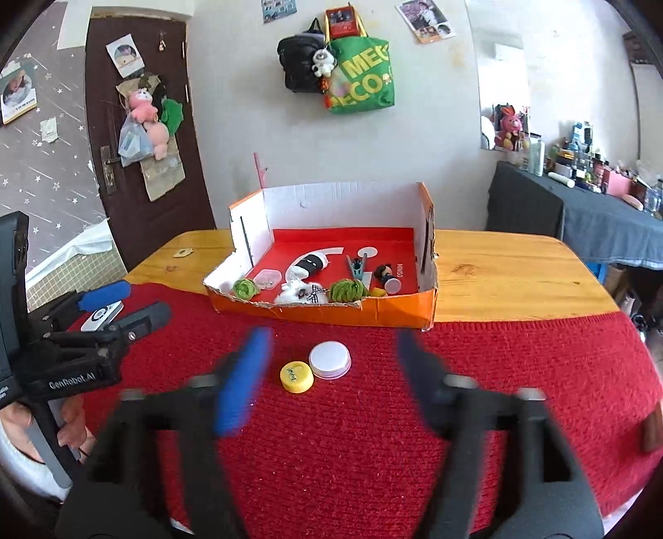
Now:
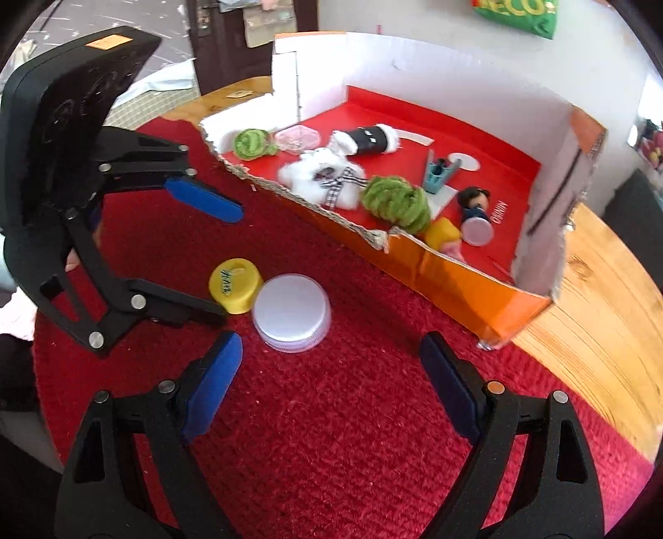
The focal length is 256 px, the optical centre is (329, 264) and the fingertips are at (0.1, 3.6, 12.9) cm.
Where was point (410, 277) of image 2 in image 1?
[375, 318]
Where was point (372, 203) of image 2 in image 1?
[338, 298]
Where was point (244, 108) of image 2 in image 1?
[223, 267]
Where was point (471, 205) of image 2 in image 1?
[383, 275]
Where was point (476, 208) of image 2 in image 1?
[387, 275]
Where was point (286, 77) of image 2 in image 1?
[240, 237]
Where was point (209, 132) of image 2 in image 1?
[217, 289]
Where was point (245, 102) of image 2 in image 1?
[221, 262]
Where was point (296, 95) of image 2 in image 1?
[247, 248]
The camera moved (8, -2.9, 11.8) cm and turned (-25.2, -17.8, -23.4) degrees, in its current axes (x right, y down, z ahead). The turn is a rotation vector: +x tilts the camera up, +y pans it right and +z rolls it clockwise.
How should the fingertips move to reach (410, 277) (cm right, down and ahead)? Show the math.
Same point in image 1: (375, 318)
Lens distortion: small
Corrected for the turn = (375, 318) rotated by (25.2, 17.8, 23.4) degrees = (458, 239)
Shift in x = 458 − 410 = 48 px
Pixels from centre = 458 − 329 = 129 px
Depth = (focal length × move right − pixels from centre × move ahead) / shift = (256 × 8 − 129 × 11.8) / 48 = (2048 − 1522.2) / 48 = 525.8 / 48 = 11.0 cm
Right of the camera = (x − centre x) × depth / focal length = (410 − 329) × 11.0 / 256 = 3.5 cm
Down from the camera = (y − centre y) × depth / focal length = (277 − 264) × 11.0 / 256 = 0.6 cm
Offset = (right, down, depth) − fingertips = (3.5, 0.6, 11.0) − (0.1, 3.6, 12.9) = (3.4, -3.0, -1.9) cm
Would the fingertips close on that exact spot? no
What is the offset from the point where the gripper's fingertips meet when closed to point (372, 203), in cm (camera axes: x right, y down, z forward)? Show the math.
Same point in image 1: (338, 298)
Lens distortion: small
Corrected for the turn = (338, 298) rotated by (25.2, 17.8, 23.4) degrees = (431, 202)
Shift in x = 431 − 372 = 59 px
Pixels from centre = 431 − 329 = 102 px
Depth = (focal length × move right − pixels from centre × move ahead) / shift = (256 × 8 − 102 × 11.8) / 59 = (2048 − 1203.6) / 59 = 844.4 / 59 = 14.3 cm
Right of the camera = (x − centre x) × depth / focal length = (372 − 329) × 14.3 / 256 = 2.4 cm
Down from the camera = (y − centre y) × depth / focal length = (203 − 264) × 14.3 / 256 = -3.4 cm
Offset = (right, down, depth) − fingertips = (2.4, -3.4, 14.3) − (0.1, 3.6, 12.9) = (2.3, -7.0, 1.4) cm
Would the fingertips close on that exact spot? no
